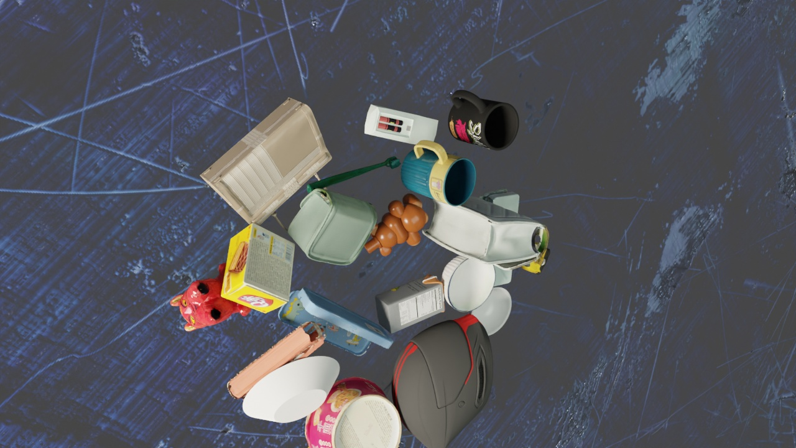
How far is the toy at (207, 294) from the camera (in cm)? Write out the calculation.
Endpoints: (170, 303), (224, 272)
Real span ≈ 9.6 cm
Apparent span = sqrt((224 - 170)^2 + (303 - 272)^2) = 62 px
Focal length ≈ 570 px
Depth = focal length * real span / apparent span = 570 * 9.6 / 62 = 88.3 cm
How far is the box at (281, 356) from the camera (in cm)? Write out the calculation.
Endpoints: (231, 395), (321, 328)
Real span ≈ 18.5 cm
Apparent span = sqrt((321 - 231)^2 + (395 - 328)^2) = 112 px
Depth = focal length * real span / apparent span = 570 * 18.5 / 112 = 94.2 cm
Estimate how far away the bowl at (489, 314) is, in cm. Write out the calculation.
Endpoints: (509, 294), (481, 324)
Real span ≈ 8.8 cm
Apparent span = sqrt((509 - 481)^2 + (324 - 294)^2) = 41 px
Depth = focal length * real span / apparent span = 570 * 8.8 / 41 = 122.3 cm
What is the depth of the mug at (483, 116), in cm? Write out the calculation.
Endpoints: (449, 110), (518, 131)
Real span ≈ 12.5 cm
Apparent span = sqrt((518 - 449)^2 + (131 - 110)^2) = 72 px
Depth = focal length * real span / apparent span = 570 * 12.5 / 72 = 99.0 cm
